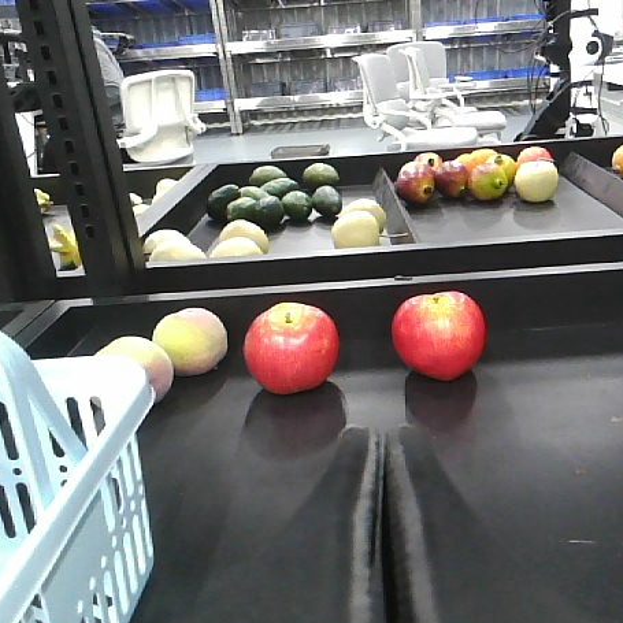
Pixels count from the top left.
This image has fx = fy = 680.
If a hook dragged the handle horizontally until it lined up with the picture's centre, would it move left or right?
Right.
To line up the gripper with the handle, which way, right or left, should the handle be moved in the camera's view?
Right.
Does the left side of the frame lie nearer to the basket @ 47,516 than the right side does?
Yes.
